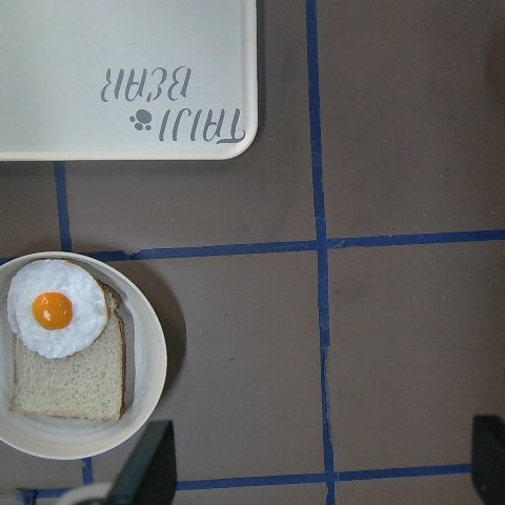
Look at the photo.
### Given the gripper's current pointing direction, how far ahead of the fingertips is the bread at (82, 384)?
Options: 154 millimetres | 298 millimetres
298 millimetres

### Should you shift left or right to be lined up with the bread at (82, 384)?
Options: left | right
left

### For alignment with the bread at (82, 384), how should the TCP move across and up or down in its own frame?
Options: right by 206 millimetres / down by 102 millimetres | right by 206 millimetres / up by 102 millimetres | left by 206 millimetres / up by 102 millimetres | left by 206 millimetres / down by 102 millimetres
left by 206 millimetres / down by 102 millimetres

